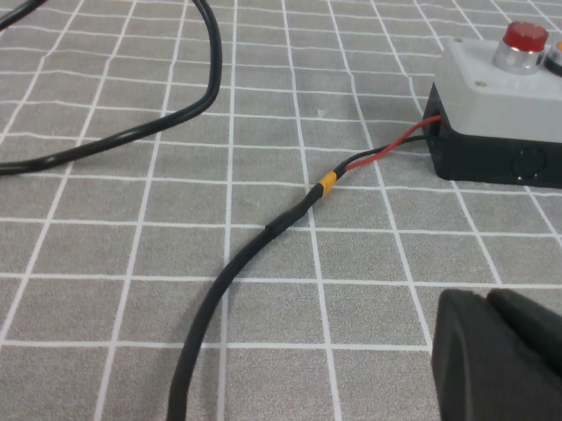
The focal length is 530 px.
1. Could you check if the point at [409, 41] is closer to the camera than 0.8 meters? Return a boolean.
true
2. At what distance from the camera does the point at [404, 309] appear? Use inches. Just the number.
10.6
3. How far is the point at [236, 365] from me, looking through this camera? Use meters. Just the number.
0.238
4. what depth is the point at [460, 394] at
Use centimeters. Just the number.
9.8
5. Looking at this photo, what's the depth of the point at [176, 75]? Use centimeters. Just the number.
42.7
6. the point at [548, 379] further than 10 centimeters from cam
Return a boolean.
false
